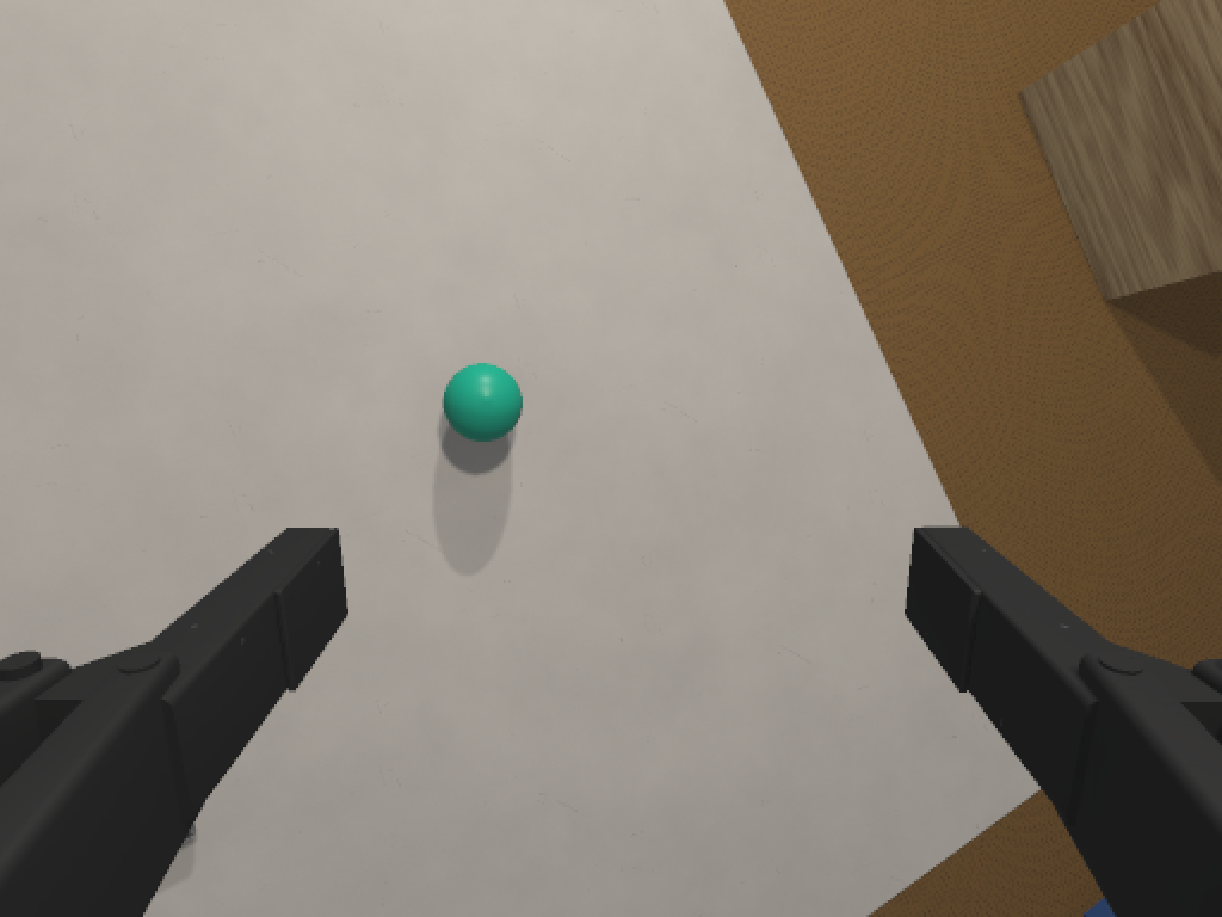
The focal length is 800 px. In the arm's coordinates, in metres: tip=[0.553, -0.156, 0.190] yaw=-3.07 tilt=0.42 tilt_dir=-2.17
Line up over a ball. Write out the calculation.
Ball: at (483, 402)
Going straight down, the gripper lands at: (483, 514)
Offset right in the picture ≈ -0.004 m
Offset up in the picture ≈ 0.055 m
Picture right, in the arm's axes = (cos(yaw), sin(yaw)) = (cos(-3.07), sin(-3.07)) = (-0.997, -0.072)
Picture up, in the arm's axes = (-sin(yaw), cos(yaw)) = (0.072, -0.997)
Move = offset right × picture right + offset up × picture up = -0.004 × (-0.997, -0.072) + 0.055 × (0.072, -0.997) = (0.008, -0.055) m
Target = tip + move = (0.553, -0.156) + (0.008, -0.055) = (0.561, -0.211) m
Distance to move = √(0.008² + (-0.055)²) = 0.056 m
Lined up already (within 0.02 m)? 0.056 ≥ 0.02, so no
